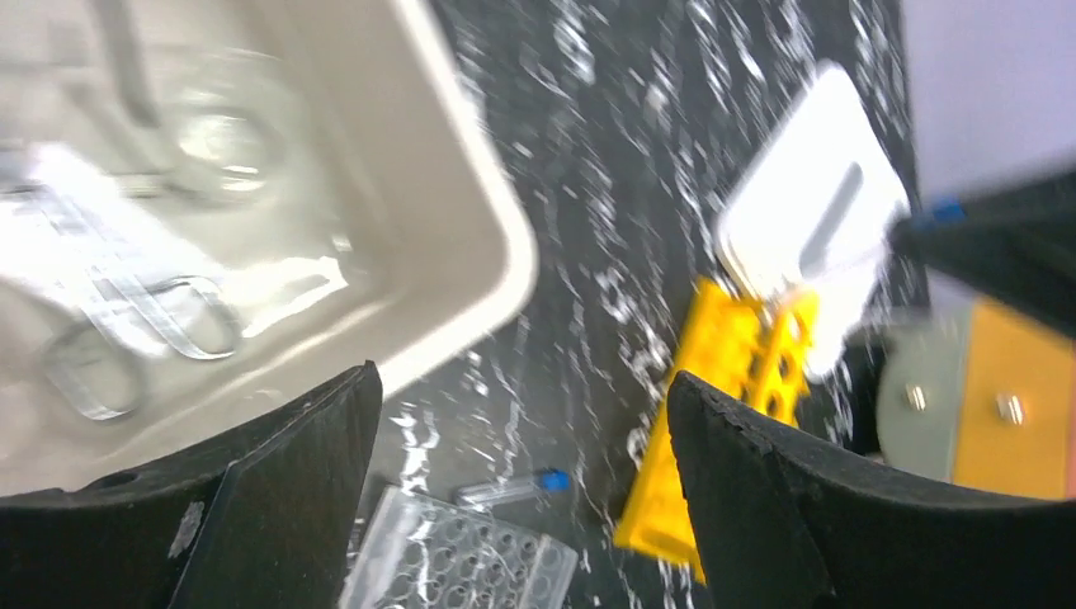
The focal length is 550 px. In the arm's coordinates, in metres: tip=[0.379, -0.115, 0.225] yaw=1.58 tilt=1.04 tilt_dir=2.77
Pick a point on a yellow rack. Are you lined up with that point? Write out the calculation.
Yellow rack: pixel (726, 317)
Spot straight below the gripper: (428, 365)
Error right in the picture ~ 0.325 m
Error up in the picture ~ 0.029 m
Picture right, in the arm's axes = (cos(yaw), sin(yaw)) = (cos(1.58), sin(1.58)) = (-0.009, 1.000)
Picture up, in the arm's axes = (-sin(yaw), cos(yaw)) = (-1.000, -0.009)
Move = error right * picture right + error up * picture up = 0.325 * (-0.009, 1.000) + 0.029 * (-1.000, -0.009) = (-0.032, 0.325) m
Target = tip + move = (0.379, -0.115) + (-0.032, 0.325) = (0.347, 0.210) m
Length of the move = sqrt((-0.032)**2 + 0.325**2) = 0.327 m
Lined up (within 0.02 m)? 0.327 >= 0.02, so no
